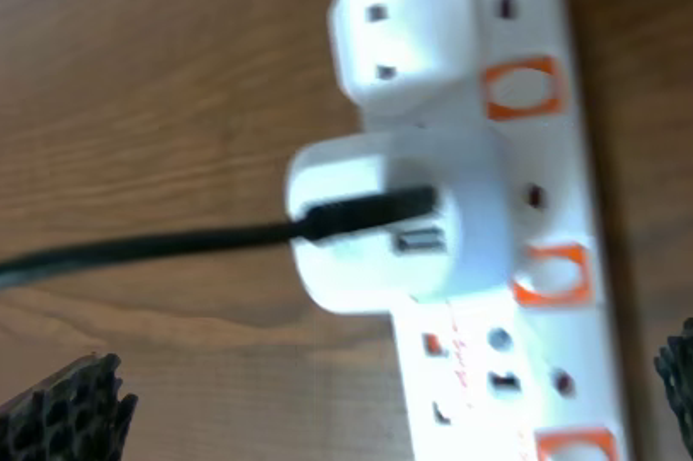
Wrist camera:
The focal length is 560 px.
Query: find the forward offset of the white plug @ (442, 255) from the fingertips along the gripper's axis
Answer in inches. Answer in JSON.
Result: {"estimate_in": 1.8}
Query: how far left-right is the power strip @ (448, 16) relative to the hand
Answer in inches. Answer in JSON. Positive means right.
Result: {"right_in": 0.8}
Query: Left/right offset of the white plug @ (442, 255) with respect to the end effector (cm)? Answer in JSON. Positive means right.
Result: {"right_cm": 1.7}
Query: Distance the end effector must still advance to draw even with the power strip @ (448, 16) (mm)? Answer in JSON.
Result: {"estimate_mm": 95}
